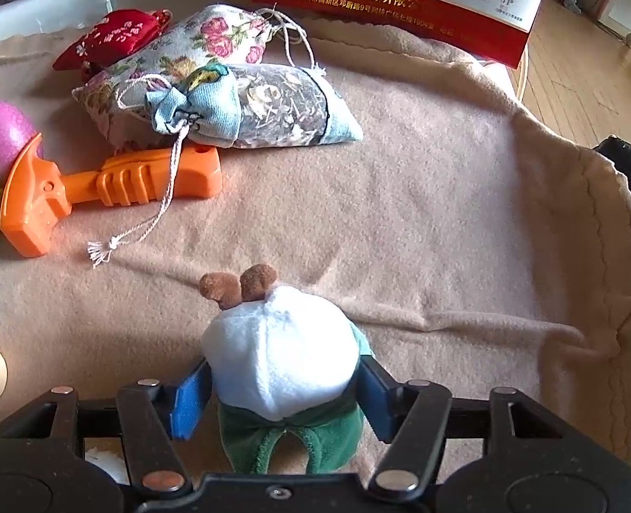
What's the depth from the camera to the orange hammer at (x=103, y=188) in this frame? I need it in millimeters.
The camera is 205 mm from the orange hammer at (x=103, y=188).

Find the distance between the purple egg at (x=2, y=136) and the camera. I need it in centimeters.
Its depth is about 18.8 cm.

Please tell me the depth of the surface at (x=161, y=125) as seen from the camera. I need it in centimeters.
Maybe 19.7 cm.

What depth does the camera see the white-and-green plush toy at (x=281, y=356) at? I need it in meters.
0.113 m from the camera.

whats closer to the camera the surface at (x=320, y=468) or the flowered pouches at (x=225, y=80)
That's the surface at (x=320, y=468).

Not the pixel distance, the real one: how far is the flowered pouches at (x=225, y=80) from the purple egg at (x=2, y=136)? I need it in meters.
Best guess: 0.152 m.

